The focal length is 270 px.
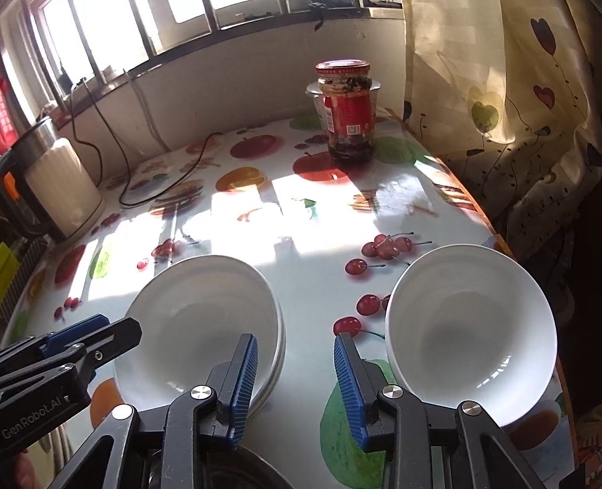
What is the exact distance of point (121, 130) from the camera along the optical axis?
1.554ft

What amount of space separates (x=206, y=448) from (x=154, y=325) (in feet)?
0.391

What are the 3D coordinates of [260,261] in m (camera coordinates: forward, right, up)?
(0.249, -0.038, -0.016)

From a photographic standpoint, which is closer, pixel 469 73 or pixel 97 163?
pixel 469 73

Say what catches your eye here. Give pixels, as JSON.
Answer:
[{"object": "curtain", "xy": [512, 106]}]

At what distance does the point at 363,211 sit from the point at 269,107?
1.185 feet

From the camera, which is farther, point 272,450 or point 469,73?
point 469,73

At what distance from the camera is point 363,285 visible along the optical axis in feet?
0.694

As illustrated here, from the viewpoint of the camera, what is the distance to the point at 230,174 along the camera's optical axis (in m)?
0.380

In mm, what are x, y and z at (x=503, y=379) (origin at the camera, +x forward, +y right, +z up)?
(110, 122, -76)

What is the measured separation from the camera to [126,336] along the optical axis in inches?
4.88

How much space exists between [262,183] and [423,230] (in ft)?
0.687

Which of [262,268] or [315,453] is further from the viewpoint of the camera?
[262,268]

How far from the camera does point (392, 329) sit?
12.5 cm

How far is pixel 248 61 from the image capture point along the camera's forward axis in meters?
0.426

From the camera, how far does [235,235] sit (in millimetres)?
281

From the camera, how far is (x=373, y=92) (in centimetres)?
30.0

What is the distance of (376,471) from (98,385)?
0.255 m
